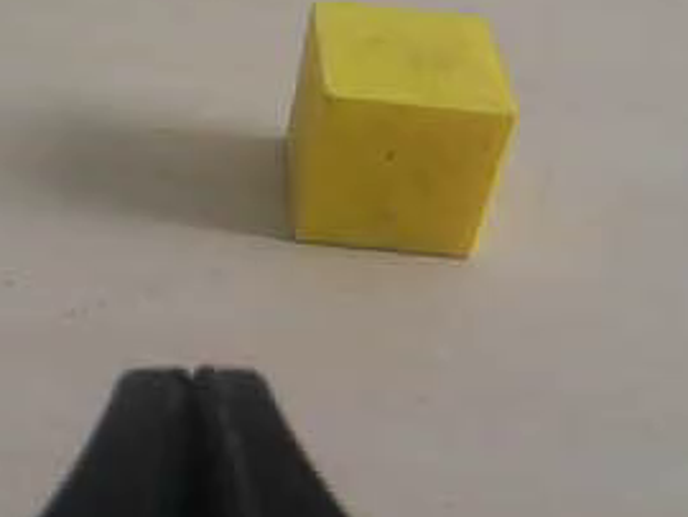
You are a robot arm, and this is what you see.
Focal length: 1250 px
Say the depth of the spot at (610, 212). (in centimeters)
around 47 centimeters

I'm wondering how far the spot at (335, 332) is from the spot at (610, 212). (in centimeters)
around 13 centimeters

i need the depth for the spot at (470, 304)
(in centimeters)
around 41 centimeters

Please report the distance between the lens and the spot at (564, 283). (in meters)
around 0.43 meters

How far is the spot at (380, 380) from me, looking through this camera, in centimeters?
around 38 centimeters

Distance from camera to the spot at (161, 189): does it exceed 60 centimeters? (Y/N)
N

